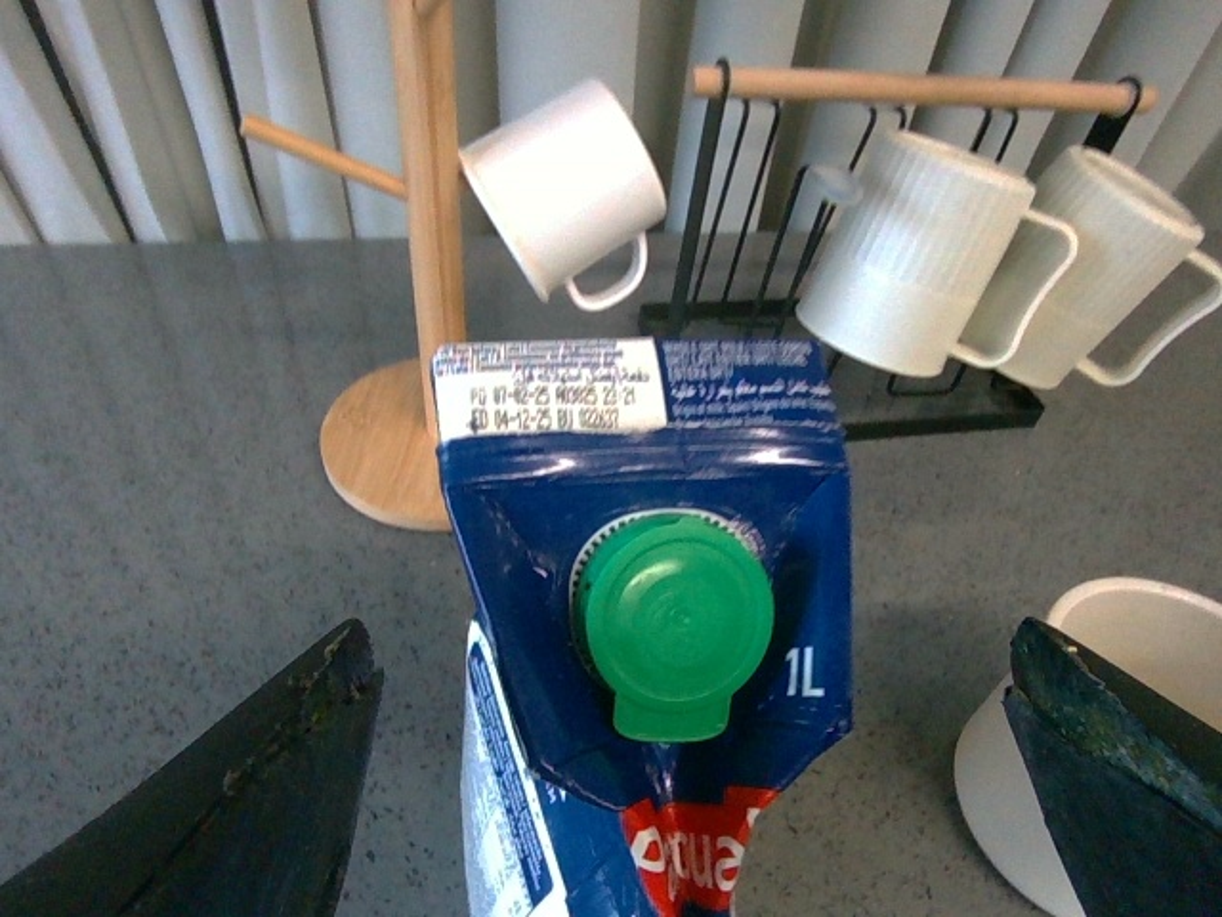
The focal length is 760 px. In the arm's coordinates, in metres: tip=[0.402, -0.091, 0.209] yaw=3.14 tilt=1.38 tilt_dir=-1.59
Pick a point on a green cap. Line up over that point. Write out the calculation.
Green cap: at (673, 619)
Going straight down, the gripper lands at: (663, 685)
Offset right in the picture ≈ 0.001 m
Offset up in the picture ≈ 0.007 m
Picture right, in the arm's axes = (cos(yaw), sin(yaw)) = (cos(3.14), sin(3.14)) = (-1.000, 0.002)
Picture up, in the arm's axes = (-sin(yaw), cos(yaw)) = (-0.002, -1.000)
Move = offset right * picture right + offset up * picture up = 0.001 * (-1.000, 0.002) + 0.007 * (-0.002, -1.000) = (-0.001, -0.007) m
Target = tip + move = (0.402, -0.091) + (-0.001, -0.007) = (0.401, -0.098) m
Distance to move = sqrt((-0.001)^2 + (-0.007)^2) = 0.007 m
Lined up already (within 0.02 m)? 0.007 < 0.02, so yes
